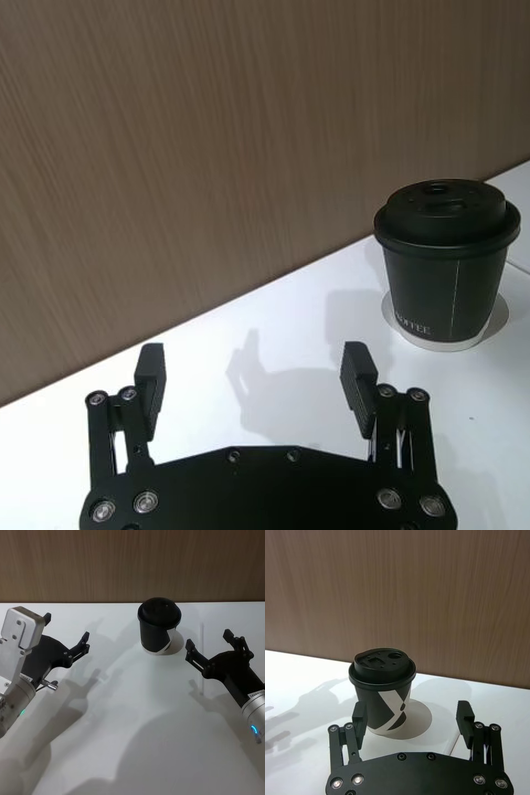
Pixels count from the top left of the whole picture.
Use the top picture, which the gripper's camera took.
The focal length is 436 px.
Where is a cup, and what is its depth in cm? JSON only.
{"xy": [448, 266], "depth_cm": 26.4}
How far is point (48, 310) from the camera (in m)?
0.352
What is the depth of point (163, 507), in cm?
10.8
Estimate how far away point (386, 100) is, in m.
0.427
